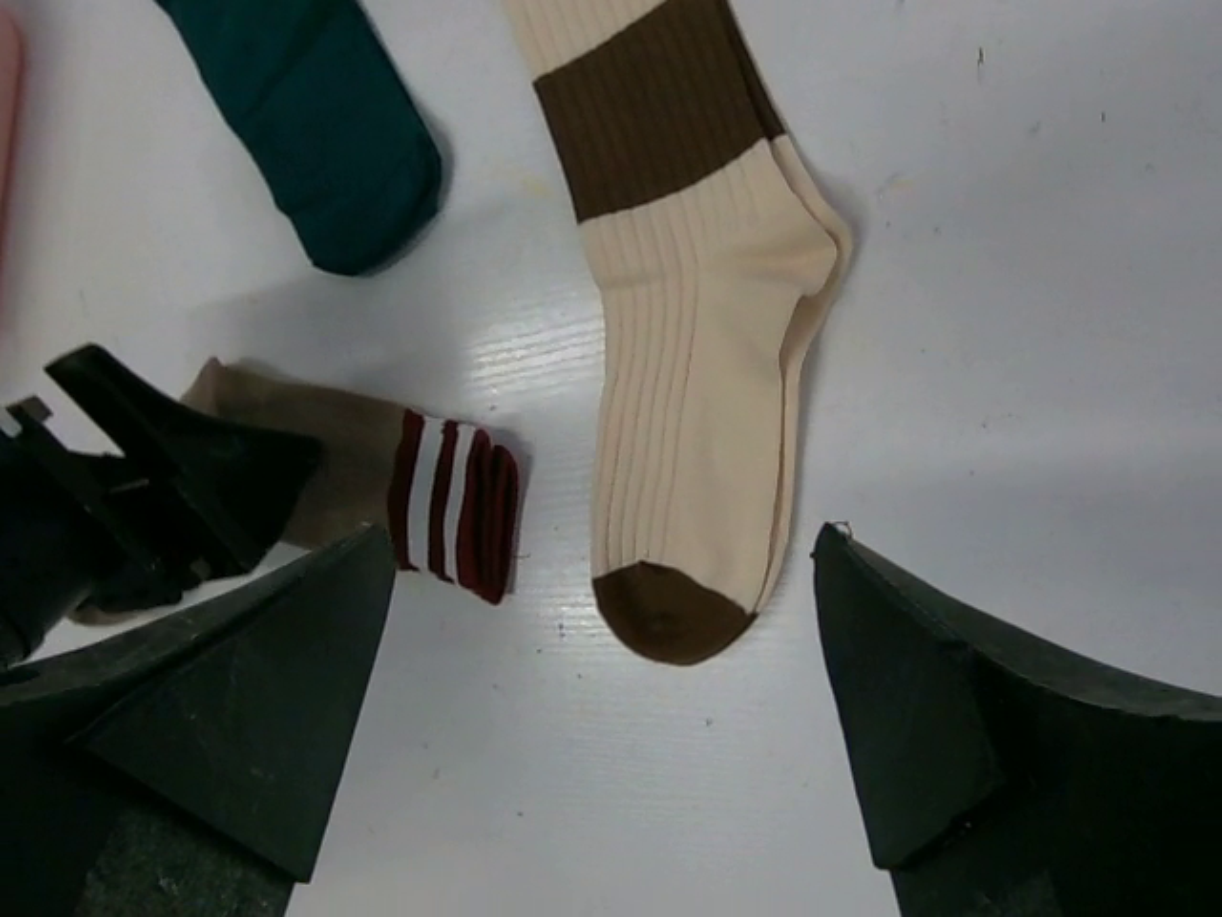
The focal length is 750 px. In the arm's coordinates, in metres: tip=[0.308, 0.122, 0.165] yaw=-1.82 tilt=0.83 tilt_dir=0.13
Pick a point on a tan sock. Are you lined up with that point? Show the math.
Tan sock: pixel (707, 253)
Where the gripper would land if it went straight down: (766, 458)
Gap right in the image ≈ -0.024 m
Gap up in the image ≈ 0.079 m
Image right, in the arm's axes = (cos(yaw), sin(yaw)) = (cos(-1.82), sin(-1.82)) = (-0.247, -0.969)
Image up, in the arm's axes = (-sin(yaw), cos(yaw)) = (0.969, -0.247)
Move = gap right × image right + gap up × image up = -0.024 × (-0.247, -0.969) + 0.079 × (0.969, -0.247) = (0.082, 0.004) m
Goal = tip + move = (0.308, 0.122) + (0.082, 0.004) = (0.390, 0.126) m
Distance to move = √(0.082² + 0.004²) = 0.082 m
Lined up (within 0.02 m)? 0.082 ≥ 0.02, so no
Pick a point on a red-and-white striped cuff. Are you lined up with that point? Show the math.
Red-and-white striped cuff: pixel (451, 501)
Where the gripper would land if it went straight down: (766, 458)
Gap right in the image ≈ -0.136 m
Gap up in the image ≈ -0.024 m
Image right, in the arm's axes = (cos(yaw), sin(yaw)) = (cos(-1.82), sin(-1.82)) = (-0.247, -0.969)
Image up, in the arm's axes = (-sin(yaw), cos(yaw)) = (0.969, -0.247)
Move = gap right × image right + gap up × image up = -0.136 × (-0.247, -0.969) + (-0.024) × (0.969, -0.247) = (0.010, 0.138) m
Goal = tip + move = (0.308, 0.122) + (0.010, 0.138) = (0.318, 0.260) m
Distance to move = √(0.010² + 0.138²) = 0.138 m
Lined up (within 0.02 m)? 0.138 ≥ 0.02, so no
